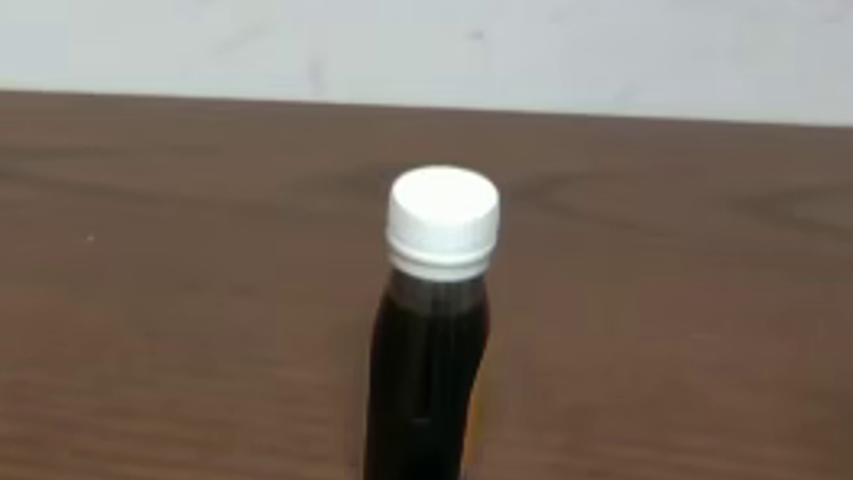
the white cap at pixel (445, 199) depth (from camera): 28 centimetres.
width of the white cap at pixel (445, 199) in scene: 3 centimetres.
